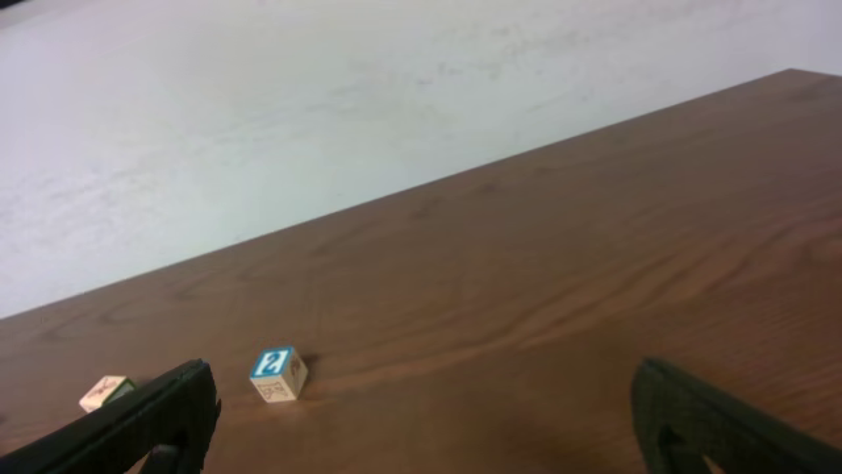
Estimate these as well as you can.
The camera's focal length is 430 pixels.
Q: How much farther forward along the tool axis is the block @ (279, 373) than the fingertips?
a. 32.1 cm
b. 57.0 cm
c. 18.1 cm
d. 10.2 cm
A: c. 18.1 cm
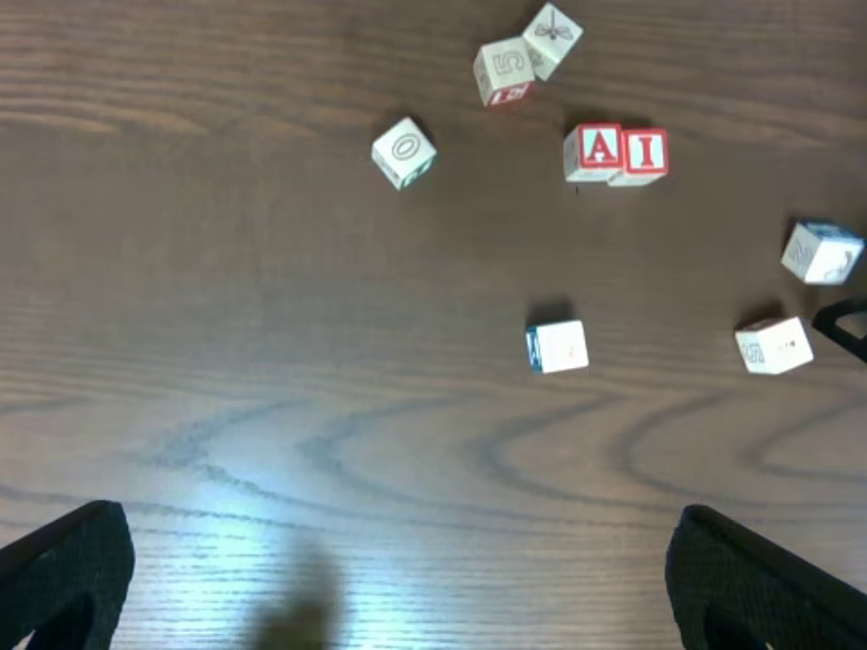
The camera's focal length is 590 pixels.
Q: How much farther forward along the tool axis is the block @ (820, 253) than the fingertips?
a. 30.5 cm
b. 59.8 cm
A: a. 30.5 cm
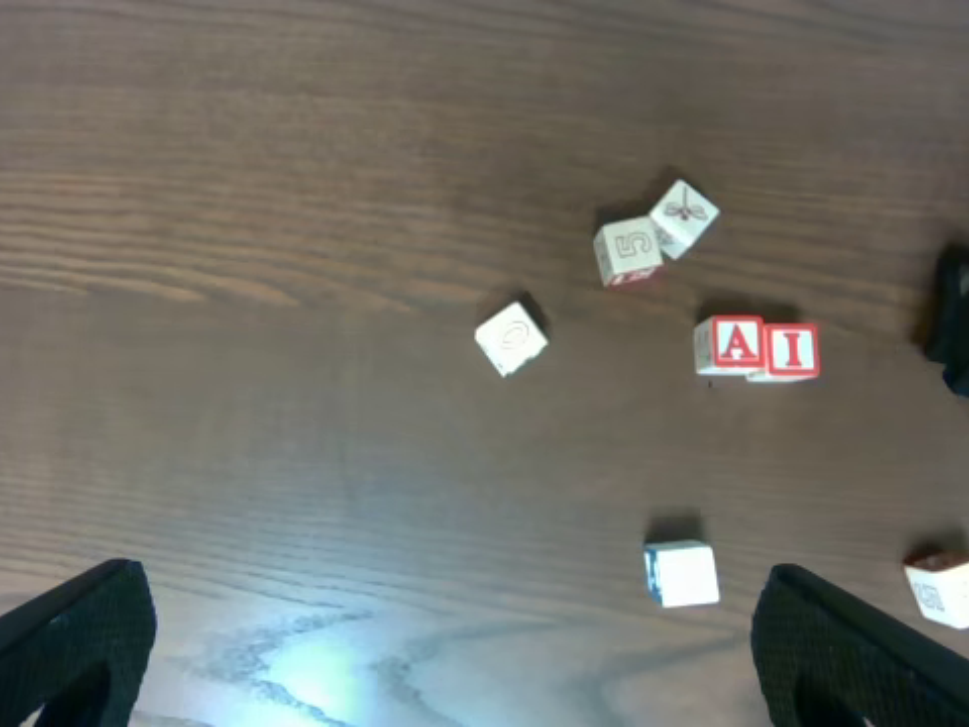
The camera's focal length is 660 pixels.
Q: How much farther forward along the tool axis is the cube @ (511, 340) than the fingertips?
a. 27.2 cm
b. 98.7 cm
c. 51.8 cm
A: a. 27.2 cm
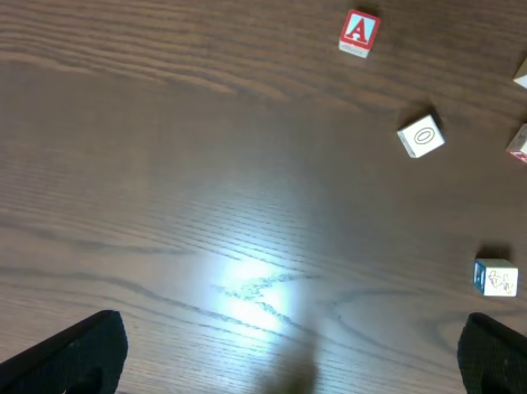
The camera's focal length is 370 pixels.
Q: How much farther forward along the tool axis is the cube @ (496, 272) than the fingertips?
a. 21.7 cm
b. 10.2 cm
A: a. 21.7 cm
